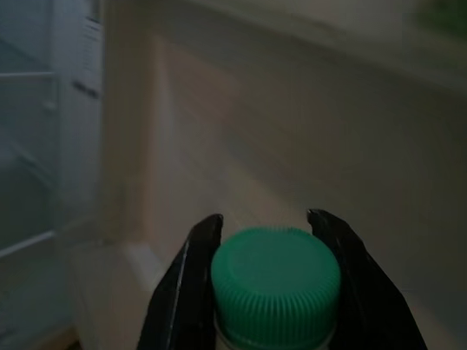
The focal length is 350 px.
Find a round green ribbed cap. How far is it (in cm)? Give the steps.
Pixel: (276, 276)
Opposite edges: (214, 293), (338, 293)
Apparent size = 338 - 214 = 124 px
Real size: about 2.4 cm
Depth = focal length * real size / apparent size = 350 * 2.4 / 124 = 6.8 cm
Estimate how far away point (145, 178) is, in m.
0.42
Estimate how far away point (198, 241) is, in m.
0.09
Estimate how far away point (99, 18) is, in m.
0.40
